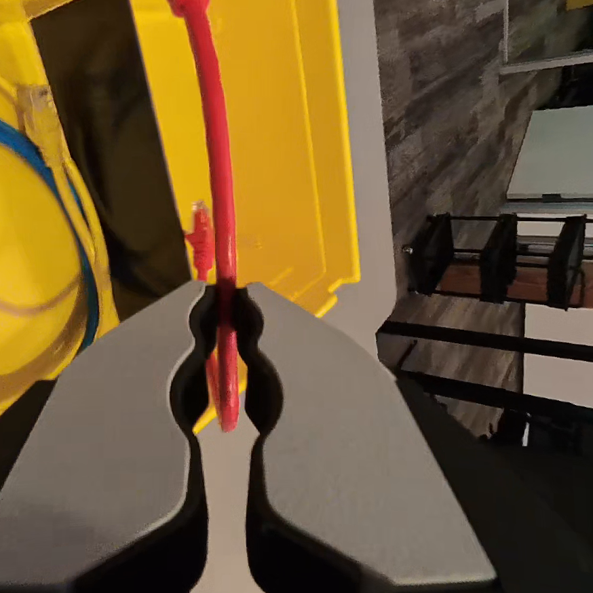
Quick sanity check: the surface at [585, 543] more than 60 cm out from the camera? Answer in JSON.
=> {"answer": true}
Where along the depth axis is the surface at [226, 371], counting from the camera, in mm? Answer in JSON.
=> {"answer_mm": 139}
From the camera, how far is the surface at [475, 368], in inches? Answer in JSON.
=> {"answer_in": 164.2}
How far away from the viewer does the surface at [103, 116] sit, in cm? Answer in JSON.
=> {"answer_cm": 27.1}
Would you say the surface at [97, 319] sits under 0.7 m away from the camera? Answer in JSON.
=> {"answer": true}
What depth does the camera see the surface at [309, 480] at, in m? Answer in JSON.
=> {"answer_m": 0.076}
